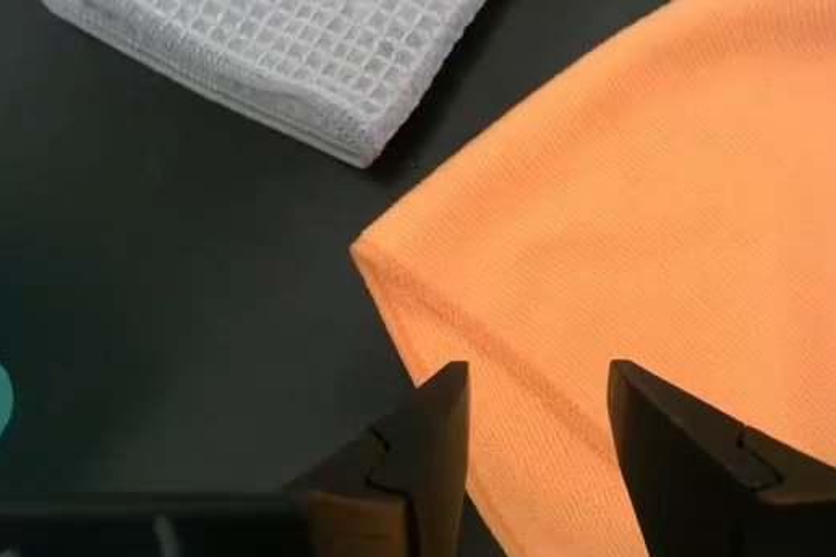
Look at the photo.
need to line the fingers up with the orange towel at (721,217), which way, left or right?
Right

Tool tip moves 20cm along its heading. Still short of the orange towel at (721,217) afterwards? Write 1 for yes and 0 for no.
0

